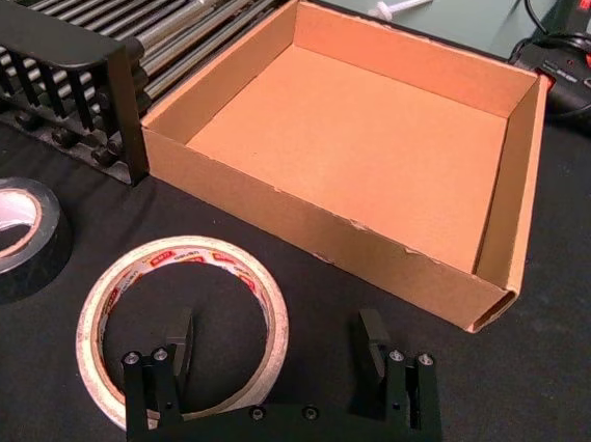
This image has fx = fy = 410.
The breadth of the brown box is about 0.203 m.
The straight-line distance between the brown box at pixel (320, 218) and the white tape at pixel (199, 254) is 0.065 m.
